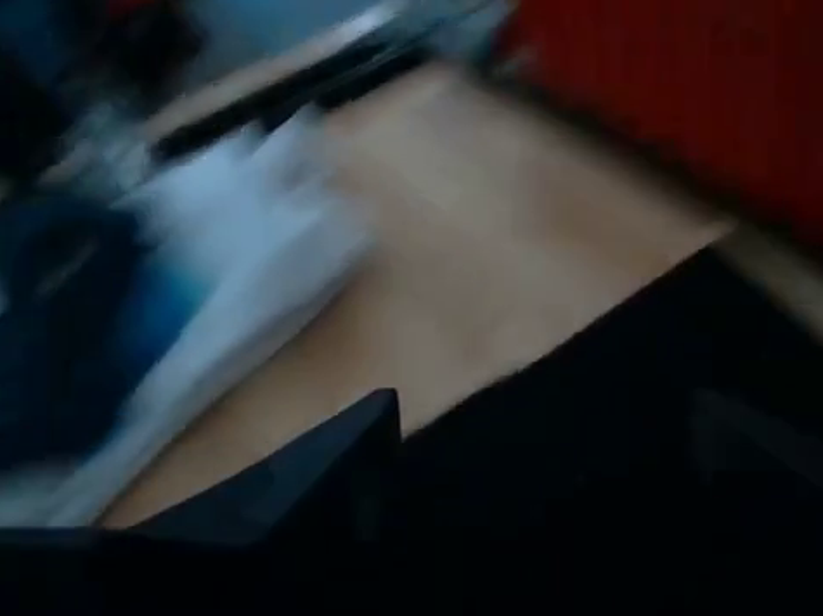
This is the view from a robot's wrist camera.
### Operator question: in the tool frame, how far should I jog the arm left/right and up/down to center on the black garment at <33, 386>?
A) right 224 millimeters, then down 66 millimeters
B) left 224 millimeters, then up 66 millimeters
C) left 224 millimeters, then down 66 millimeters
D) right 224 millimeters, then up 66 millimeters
C

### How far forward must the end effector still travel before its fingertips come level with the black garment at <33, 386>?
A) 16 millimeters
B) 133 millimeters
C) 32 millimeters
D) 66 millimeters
B

